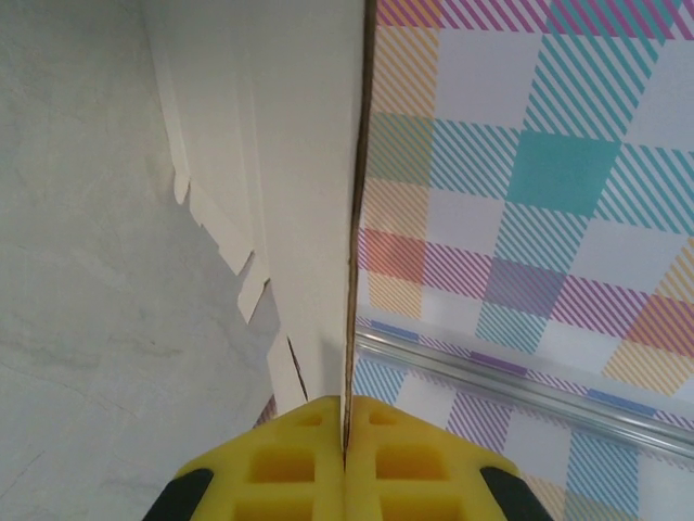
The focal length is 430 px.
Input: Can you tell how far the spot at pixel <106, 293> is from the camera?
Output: approximately 325 millimetres
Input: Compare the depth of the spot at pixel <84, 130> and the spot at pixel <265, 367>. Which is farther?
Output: the spot at pixel <265, 367>
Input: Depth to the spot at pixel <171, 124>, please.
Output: approximately 326 millimetres
